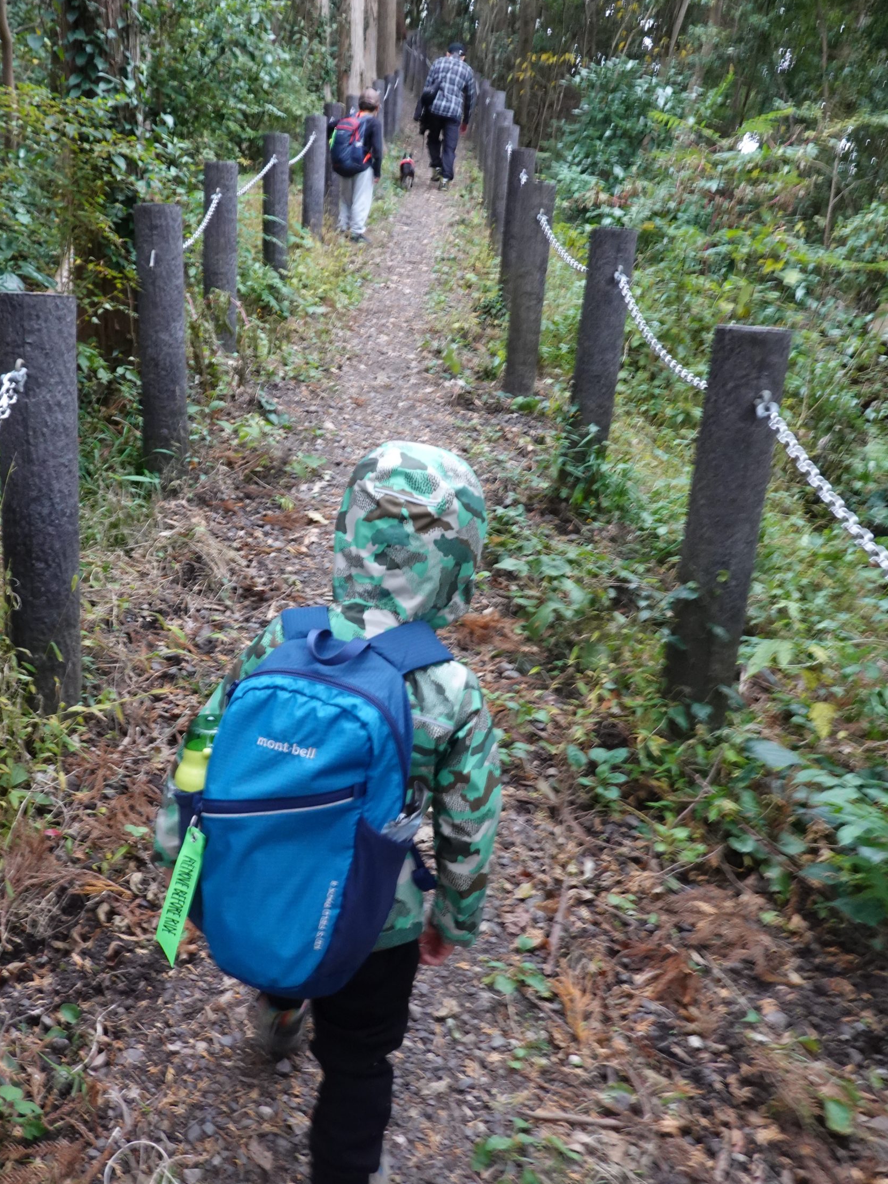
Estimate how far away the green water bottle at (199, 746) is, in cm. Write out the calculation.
Edge pixels: (204, 709), (185, 793)
Physical size: about 15.4 cm
Apparent size = sqrt((204 - 185)^2 + (793 - 709)^2) = 86 px
Focal length: about 970 px
Distance = focal length * physical size / apparent size = 970 * 15.4 / 86 = 173.7 cm
